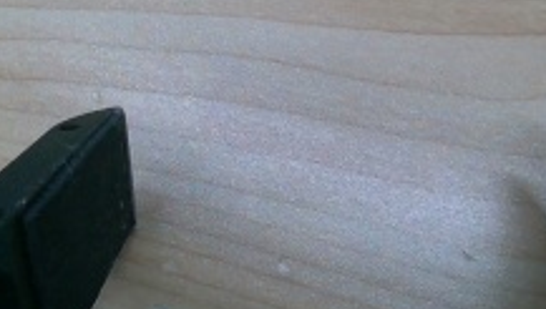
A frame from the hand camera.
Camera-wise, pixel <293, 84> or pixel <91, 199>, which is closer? Pixel <91, 199>
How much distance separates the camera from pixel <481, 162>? 10.5 cm
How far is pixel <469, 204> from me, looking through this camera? 10.2 cm
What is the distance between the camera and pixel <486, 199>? 10.2 cm
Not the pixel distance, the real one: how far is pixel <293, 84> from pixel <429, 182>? 3.4 cm
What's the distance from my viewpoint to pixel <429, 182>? 10.4 cm
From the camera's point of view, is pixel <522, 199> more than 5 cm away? Yep
